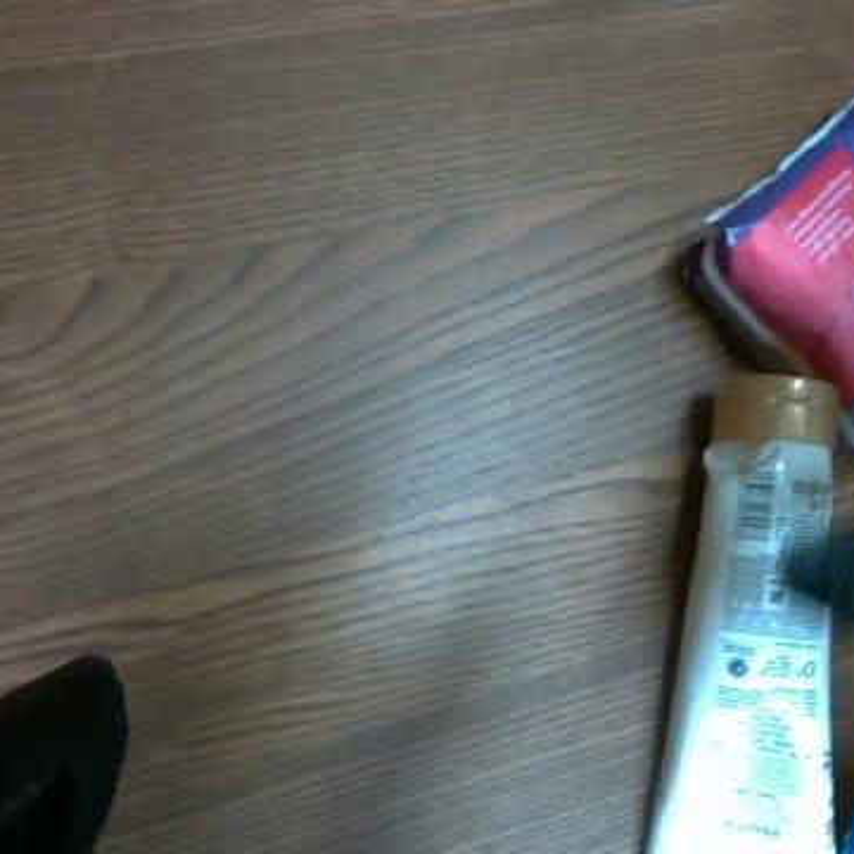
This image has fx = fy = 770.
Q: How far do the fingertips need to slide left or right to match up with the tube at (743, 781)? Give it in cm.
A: 8.6cm right
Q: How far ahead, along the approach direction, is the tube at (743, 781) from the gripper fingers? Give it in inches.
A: 5.1in
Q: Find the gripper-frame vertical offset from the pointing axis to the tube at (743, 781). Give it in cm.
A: 17.3cm down
